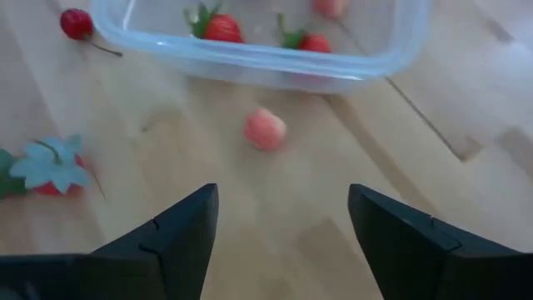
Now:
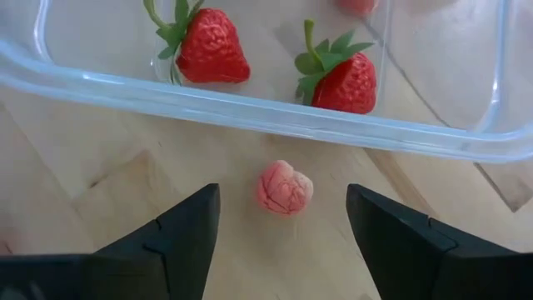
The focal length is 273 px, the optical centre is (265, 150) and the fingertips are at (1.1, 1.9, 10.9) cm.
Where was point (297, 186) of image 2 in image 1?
[274, 125]
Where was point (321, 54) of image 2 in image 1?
[291, 35]
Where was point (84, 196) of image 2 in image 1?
[137, 137]
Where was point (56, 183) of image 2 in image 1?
[121, 127]
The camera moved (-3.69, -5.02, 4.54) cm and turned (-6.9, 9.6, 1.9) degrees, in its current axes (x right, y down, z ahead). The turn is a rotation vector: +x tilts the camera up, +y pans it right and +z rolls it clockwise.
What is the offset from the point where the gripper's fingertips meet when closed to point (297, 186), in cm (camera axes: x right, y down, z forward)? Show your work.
Match in image 1: (274, 125)
Lens distortion: small
Corrected for the turn = (274, 125) rotated by (6.9, -9.6, -1.9) degrees = (226, 91)
Shift in y = 91 - 186 = -95 px
Pixels from centre = 91 - 150 = -59 px
Depth = (focal length × move down - pixels from centre × move ahead) / shift = (273 × (-5.02) - (-59) × 4.54) / (-95) = (-1370.46 - (-267.86)) / (-95) = -1102.6 / (-95) = 11.6 cm
Right of the camera = (x - centre x) × depth / focal length = (297 - 265) × 11.6 / 273 = 1.4 cm
Down from the camera = (y - centre y) × depth / focal length = (186 - 150) × 11.6 / 273 = 1.5 cm
From the fingertips = (right, down, depth) - fingertips = (1.4, 1.5, 11.6) - (1.1, 1.9, 10.9) = (0.3, -0.4, 0.7) cm
Would the fingertips close on that exact spot? maybe
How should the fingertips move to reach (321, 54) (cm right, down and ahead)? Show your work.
Match in image 1: (291, 35)
Lens distortion: small
Corrected for the turn = (291, 35) rotated by (6.9, -9.6, -1.9) degrees = (241, -6)
Shift in x = 241 - 321 = -80 px
Pixels from centre = 241 - 265 = -24 px
Depth = (focal length × move right - pixels from centre × move ahead) / shift = (273 × (-3.69) - (-24) × 4.54) / (-80) = (-1007.37 - (-108.96)) / (-80) = -898.41 / (-80) = 11.2 cm
Right of the camera = (x - centre x) × depth / focal length = (321 - 265) × 11.2 / 273 = 2.3 cm
Down from the camera = (y - centre y) × depth / focal length = (54 - 150) × 11.2 / 273 = -3.9 cm
From the fingertips = (right, down, depth) - fingertips = (2.3, -3.9, 11.2) - (1.1, 1.9, 10.9) = (1.2, -5.8, 0.3) cm
Would the fingertips close on that exact spot? no
